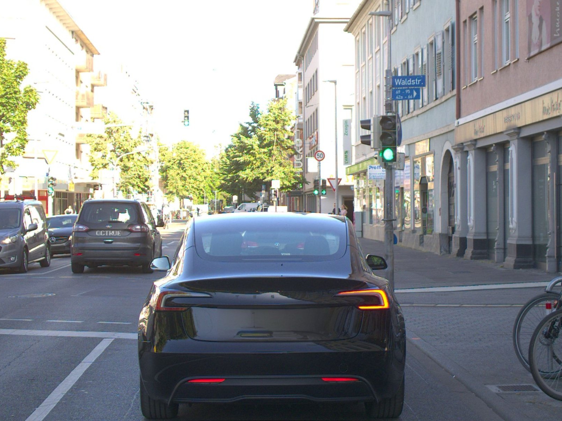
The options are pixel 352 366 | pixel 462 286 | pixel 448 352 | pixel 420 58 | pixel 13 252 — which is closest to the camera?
pixel 352 366

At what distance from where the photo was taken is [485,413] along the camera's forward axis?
899 cm

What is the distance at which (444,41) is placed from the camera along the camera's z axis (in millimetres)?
38863

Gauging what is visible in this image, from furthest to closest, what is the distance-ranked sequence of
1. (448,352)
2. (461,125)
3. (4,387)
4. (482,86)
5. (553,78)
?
(461,125) > (482,86) > (553,78) > (448,352) > (4,387)

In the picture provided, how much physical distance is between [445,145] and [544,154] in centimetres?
1185

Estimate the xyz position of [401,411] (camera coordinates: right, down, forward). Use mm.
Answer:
(804, 1331, 8041)

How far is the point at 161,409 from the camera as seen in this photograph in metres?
7.96

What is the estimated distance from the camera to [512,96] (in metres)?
29.6

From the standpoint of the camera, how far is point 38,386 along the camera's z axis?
10.0 m

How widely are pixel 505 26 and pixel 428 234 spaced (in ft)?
44.6

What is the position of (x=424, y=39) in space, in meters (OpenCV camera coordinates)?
(5.23, -6.20, 43.85)

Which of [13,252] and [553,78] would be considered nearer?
[553,78]

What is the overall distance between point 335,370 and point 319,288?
51 centimetres

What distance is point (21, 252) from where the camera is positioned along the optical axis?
28477 mm

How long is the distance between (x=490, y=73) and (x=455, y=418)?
2445 centimetres

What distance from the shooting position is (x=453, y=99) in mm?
37589

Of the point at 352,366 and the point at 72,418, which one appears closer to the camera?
the point at 352,366

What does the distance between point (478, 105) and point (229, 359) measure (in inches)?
1073

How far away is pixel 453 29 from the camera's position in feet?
125

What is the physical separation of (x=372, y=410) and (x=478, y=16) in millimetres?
27487

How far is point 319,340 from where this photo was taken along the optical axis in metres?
7.54

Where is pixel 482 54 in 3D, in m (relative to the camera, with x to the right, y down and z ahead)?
(5.61, -4.31, 33.52)

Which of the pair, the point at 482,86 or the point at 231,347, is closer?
the point at 231,347
